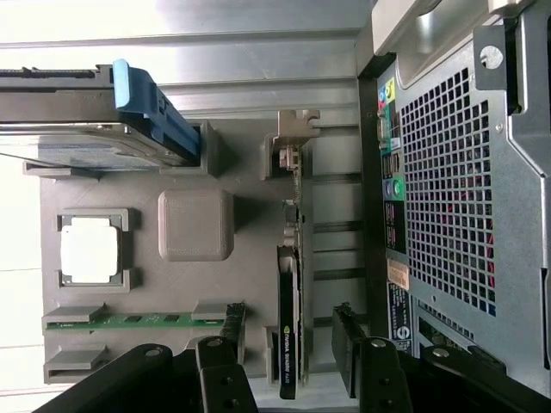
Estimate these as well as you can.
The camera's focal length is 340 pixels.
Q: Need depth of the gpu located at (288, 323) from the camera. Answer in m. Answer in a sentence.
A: The camera sees the gpu located at (288, 323) at a depth of 0.202 m.
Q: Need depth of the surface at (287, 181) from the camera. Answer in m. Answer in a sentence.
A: The camera sees the surface at (287, 181) at a depth of 0.276 m.
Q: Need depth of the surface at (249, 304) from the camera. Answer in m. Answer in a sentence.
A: The camera sees the surface at (249, 304) at a depth of 0.277 m.
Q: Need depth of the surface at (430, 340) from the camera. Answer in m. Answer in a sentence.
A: The camera sees the surface at (430, 340) at a depth of 0.243 m.
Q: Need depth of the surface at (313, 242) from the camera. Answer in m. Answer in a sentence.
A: The camera sees the surface at (313, 242) at a depth of 0.284 m.
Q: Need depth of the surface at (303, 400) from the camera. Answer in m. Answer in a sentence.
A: The camera sees the surface at (303, 400) at a depth of 0.287 m.
